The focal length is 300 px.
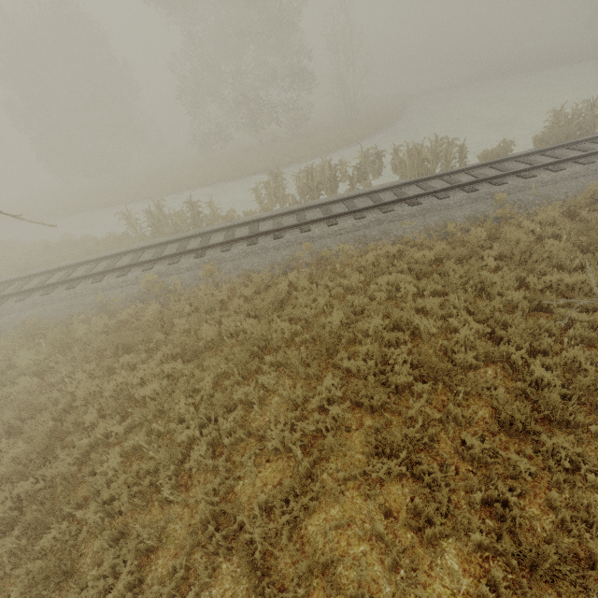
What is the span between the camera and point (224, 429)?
544 centimetres

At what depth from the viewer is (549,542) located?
348 centimetres

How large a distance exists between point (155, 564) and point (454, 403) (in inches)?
203

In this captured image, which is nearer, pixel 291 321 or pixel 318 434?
pixel 318 434

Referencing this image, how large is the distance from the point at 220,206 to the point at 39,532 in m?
17.4

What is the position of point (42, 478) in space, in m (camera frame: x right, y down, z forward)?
(-4.77, 3.35, 5.56)

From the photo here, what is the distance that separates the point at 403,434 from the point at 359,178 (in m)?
14.2

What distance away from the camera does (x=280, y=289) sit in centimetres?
841

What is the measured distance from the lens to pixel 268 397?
20.1 feet

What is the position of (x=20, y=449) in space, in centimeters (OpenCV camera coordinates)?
(-532, 288, 570)

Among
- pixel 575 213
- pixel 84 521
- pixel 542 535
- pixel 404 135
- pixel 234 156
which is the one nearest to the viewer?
pixel 542 535

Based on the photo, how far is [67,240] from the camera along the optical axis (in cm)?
1688

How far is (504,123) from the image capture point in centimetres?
2069

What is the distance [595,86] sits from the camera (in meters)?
24.3

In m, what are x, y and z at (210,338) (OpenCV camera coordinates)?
(-2.21, 0.99, 7.48)

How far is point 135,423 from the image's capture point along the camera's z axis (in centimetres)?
617

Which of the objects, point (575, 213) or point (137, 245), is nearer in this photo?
point (575, 213)

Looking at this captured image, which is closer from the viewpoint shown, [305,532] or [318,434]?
[305,532]

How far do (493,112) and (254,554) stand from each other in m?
32.0

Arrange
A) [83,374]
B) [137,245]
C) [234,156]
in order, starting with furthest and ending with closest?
[234,156] → [137,245] → [83,374]

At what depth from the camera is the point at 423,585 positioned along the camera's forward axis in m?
3.50

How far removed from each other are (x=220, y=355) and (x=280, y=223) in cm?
632
